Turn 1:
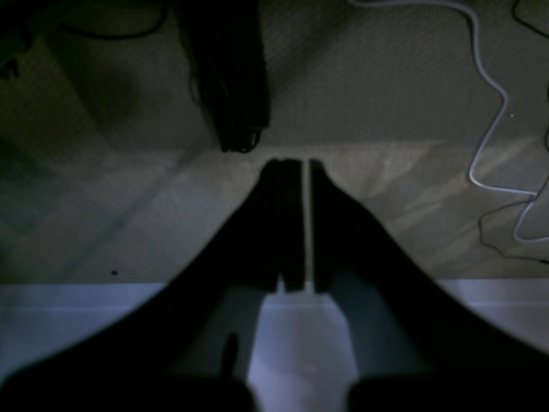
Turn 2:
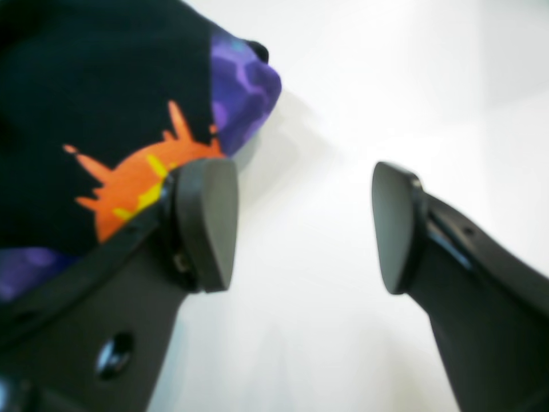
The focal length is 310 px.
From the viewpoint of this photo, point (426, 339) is 18 cm away.
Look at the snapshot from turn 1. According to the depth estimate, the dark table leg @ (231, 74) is 55 cm from the camera.
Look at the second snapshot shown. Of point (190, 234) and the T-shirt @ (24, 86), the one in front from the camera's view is point (190, 234).
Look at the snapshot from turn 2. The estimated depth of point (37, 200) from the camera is 17 cm.
